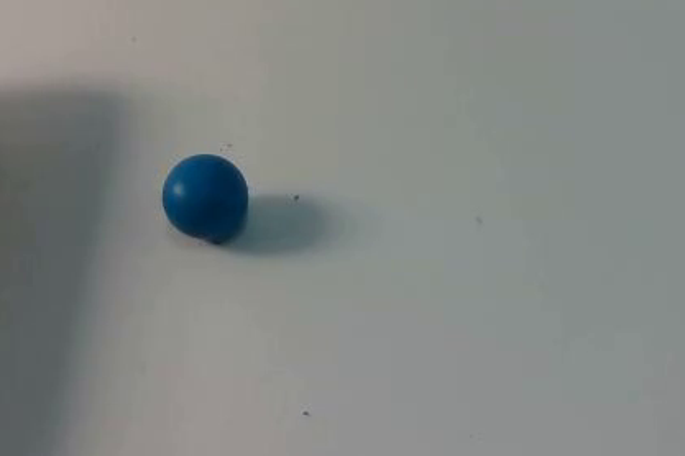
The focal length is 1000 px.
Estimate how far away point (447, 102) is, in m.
0.59
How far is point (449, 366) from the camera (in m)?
0.47
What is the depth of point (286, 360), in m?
0.47
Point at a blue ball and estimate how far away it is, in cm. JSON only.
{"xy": [204, 189], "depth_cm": 48.8}
